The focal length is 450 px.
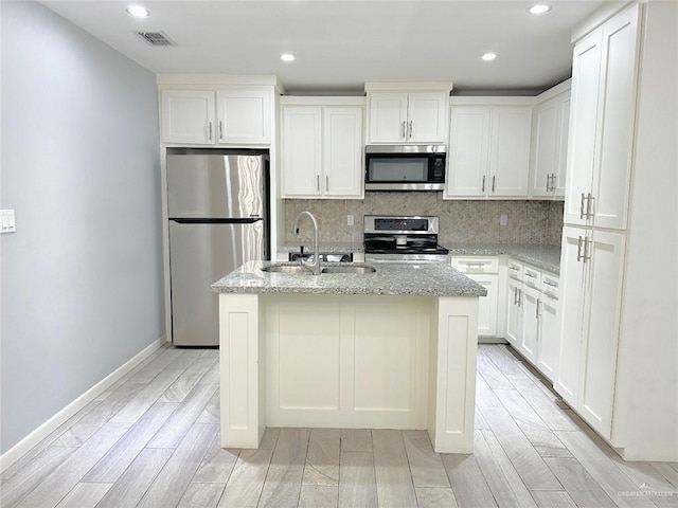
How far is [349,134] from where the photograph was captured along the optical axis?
4289mm

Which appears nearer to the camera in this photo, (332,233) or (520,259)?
(520,259)

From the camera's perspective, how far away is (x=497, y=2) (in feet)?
7.96

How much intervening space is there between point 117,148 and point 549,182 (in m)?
3.43

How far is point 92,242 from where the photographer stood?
2.98 metres

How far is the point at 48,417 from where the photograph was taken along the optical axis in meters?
2.54

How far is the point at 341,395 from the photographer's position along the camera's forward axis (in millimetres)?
2596

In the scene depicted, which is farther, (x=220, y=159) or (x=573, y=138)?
(x=220, y=159)

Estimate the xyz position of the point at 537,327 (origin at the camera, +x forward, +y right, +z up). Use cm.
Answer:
(341, 149, -55)

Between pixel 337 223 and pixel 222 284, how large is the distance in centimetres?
249

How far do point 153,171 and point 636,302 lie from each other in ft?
11.8

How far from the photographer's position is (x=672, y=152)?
2146 millimetres

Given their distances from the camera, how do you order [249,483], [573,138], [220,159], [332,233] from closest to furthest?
[249,483], [573,138], [220,159], [332,233]

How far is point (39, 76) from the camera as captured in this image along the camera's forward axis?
8.09 feet

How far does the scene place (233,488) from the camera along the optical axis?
205 centimetres

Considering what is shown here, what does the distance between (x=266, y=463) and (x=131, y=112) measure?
2.77 metres

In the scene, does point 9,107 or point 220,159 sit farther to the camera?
point 220,159

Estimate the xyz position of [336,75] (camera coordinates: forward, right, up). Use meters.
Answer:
(3.92, -0.02, 1.54)

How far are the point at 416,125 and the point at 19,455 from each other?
3.70 m

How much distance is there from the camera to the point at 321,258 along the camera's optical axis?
4.05 m

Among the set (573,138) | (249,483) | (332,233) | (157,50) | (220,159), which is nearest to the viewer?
(249,483)

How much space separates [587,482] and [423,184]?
2.72 metres

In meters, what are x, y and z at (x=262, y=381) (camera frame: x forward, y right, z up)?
(2.48, -0.42, -0.70)
